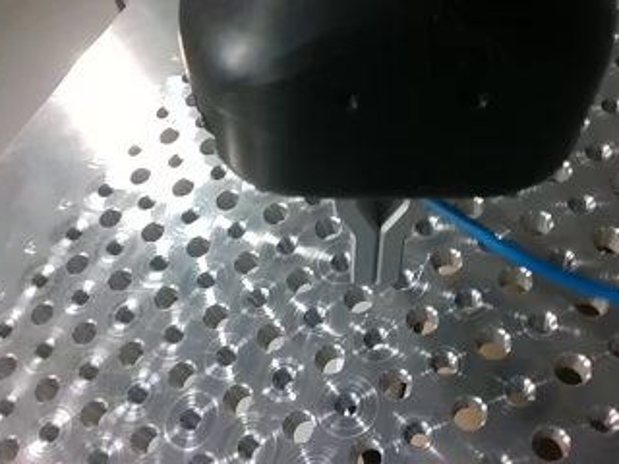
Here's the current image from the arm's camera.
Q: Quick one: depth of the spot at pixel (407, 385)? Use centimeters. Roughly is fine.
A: 16 cm
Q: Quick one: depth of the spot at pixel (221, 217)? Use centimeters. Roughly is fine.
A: 21 cm
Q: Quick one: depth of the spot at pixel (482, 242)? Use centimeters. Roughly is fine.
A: 17 cm
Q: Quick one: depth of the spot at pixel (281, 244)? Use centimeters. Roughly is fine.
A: 19 cm
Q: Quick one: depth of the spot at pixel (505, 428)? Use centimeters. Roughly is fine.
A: 14 cm
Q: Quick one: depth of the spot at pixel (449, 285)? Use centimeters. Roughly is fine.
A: 17 cm
